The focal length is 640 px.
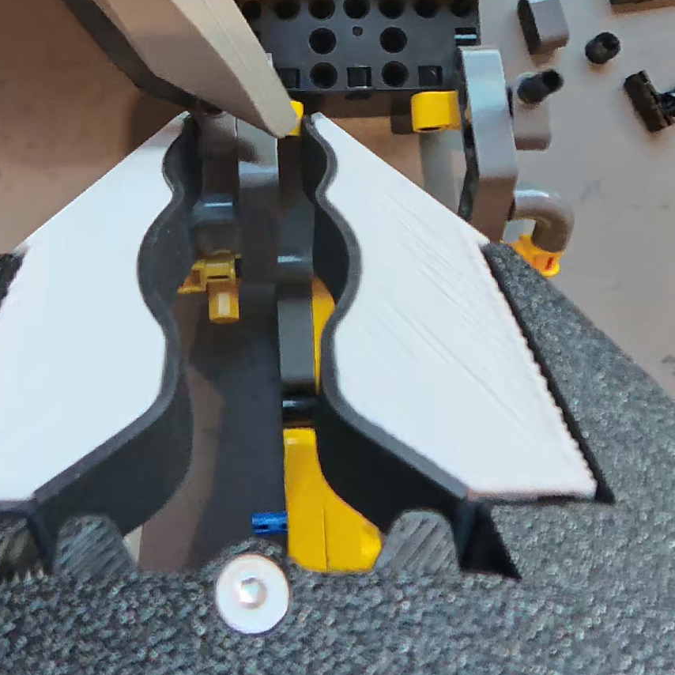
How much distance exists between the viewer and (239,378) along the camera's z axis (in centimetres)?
16.5

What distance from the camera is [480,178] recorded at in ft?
0.42

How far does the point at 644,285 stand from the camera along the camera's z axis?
174 mm

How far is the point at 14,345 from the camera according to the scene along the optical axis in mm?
77

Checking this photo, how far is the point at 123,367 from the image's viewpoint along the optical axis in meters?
0.08

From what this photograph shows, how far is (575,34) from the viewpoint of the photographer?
16.5 centimetres

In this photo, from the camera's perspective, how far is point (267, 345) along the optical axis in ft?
0.54

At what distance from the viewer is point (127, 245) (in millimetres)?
92
